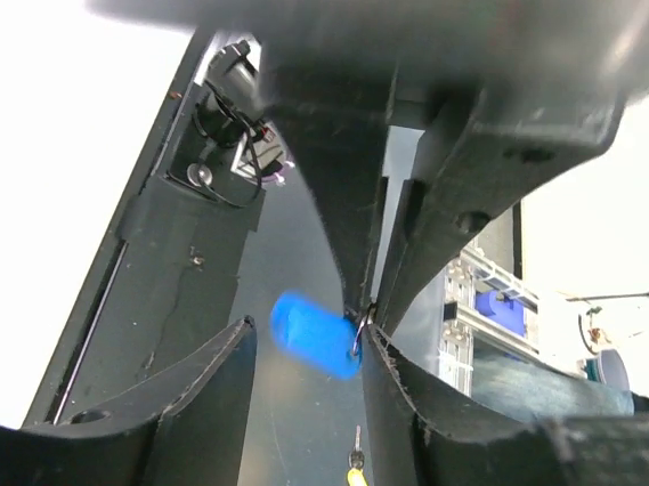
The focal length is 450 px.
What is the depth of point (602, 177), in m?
2.331
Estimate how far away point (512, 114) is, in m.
0.065
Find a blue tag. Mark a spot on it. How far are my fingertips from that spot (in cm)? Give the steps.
Where the fingertips would meet: pixel (305, 330), depth ≈ 14.9 cm
Blue tag: pixel (308, 333), depth ≈ 15.6 cm
Ahead = object depth - fingertip depth = 15.6 - 14.9 = 0.7 cm
Right of the fingertips ≈ 0.1 cm
Down from the fingertips ≈ 0.2 cm
Straight-line distance = sqrt(ahead^2 + right^2 + down^2) = sqrt(0.7^2 + 0.1^2 + 0.2^2) = 0.7 cm
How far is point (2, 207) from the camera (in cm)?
41.1
